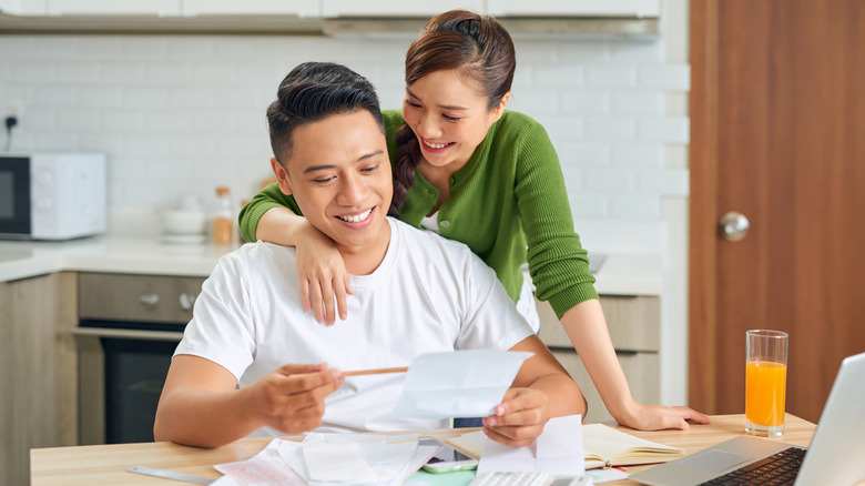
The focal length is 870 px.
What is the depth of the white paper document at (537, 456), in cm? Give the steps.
Edge pixels: (484, 446), (583, 445)
Physical size ≈ 13.5 cm
Apparent size = sqrt((583 - 484)^2 + (446 - 445)^2) = 99 px
Depth = focal length * physical size / apparent size = 870 * 13.5 / 99 = 118.6 cm
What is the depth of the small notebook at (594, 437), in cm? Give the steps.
Edge pixels: (447, 442), (684, 454)
Physical size ≈ 33.5 cm
Apparent size = sqrt((684 - 447)^2 + (454 - 442)^2) = 237 px
Depth = focal length * physical size / apparent size = 870 * 33.5 / 237 = 123.0 cm
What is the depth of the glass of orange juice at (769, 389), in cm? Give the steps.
Edge pixels: (767, 330), (764, 437)
Physical size ≈ 16.3 cm
Apparent size = sqrt((767 - 764)^2 + (437 - 330)^2) = 107 px
Depth = focal length * physical size / apparent size = 870 * 16.3 / 107 = 132.5 cm
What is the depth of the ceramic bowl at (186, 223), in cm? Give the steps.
Edge pixels: (161, 221), (205, 221)
Physical size ≈ 15.7 cm
Apparent size = 205 - 161 = 44 px
Depth = focal length * physical size / apparent size = 870 * 15.7 / 44 = 310.4 cm
